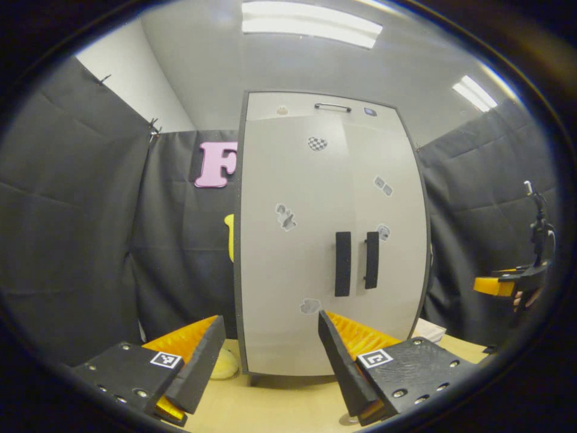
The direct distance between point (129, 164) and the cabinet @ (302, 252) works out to 1.031 meters.
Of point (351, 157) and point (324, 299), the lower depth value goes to point (324, 299).
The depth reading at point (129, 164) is 0.739 meters.
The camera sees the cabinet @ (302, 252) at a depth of 0.396 meters.
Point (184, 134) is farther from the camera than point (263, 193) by 0.569 meters.
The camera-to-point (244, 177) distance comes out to 0.434 meters.
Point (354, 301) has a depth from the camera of 0.385 meters.
